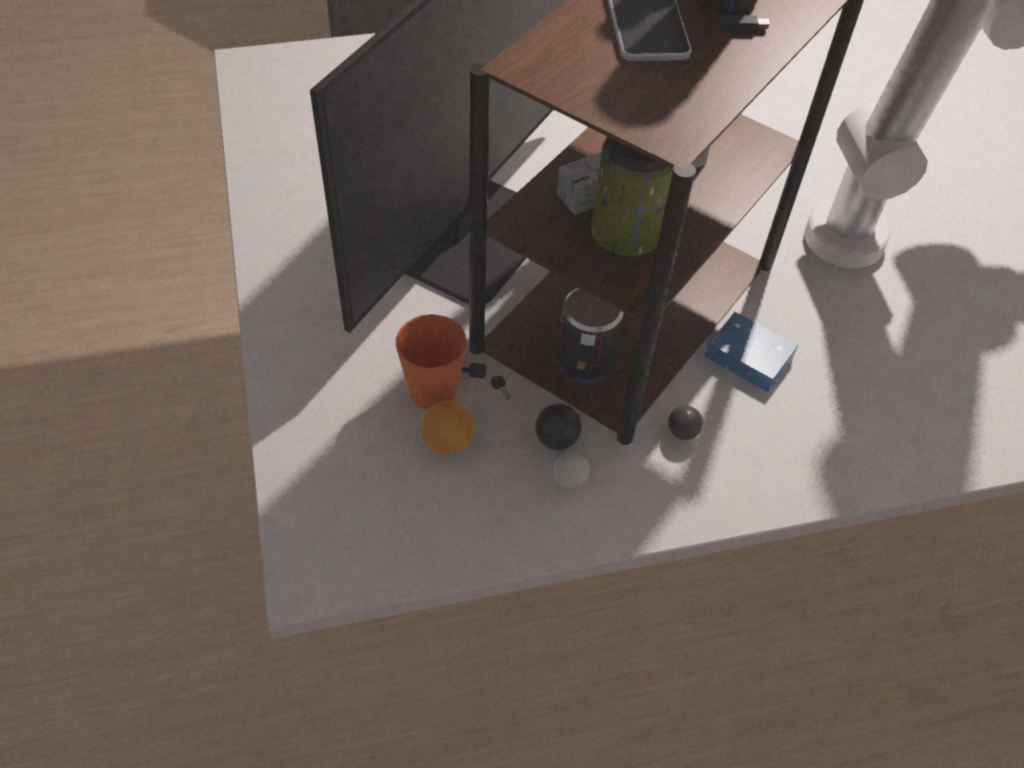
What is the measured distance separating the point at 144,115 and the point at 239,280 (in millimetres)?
1726

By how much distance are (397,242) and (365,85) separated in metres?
0.25

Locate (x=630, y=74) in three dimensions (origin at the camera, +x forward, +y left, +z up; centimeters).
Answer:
(101.2, -11.6, 30.2)

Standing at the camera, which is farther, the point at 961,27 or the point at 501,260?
the point at 501,260

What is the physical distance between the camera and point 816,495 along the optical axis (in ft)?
4.07

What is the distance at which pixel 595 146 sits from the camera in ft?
4.17

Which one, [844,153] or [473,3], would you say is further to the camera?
[844,153]

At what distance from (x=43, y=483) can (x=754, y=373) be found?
1565 millimetres

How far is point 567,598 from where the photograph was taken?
206.1 centimetres

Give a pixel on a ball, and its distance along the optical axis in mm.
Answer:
[685, 422], 1250 mm

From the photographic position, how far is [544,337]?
136.4cm

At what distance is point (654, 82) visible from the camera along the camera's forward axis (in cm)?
100.6

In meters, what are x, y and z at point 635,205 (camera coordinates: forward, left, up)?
(1.093, -0.130, 0.188)

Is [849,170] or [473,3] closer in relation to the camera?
[473,3]

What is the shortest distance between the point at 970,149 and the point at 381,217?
0.99 m

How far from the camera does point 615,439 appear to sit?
50.33 inches

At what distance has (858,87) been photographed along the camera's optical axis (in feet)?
5.63

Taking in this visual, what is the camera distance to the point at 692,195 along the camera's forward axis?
1.23 m

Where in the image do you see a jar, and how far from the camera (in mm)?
(629, 200), 1089 mm
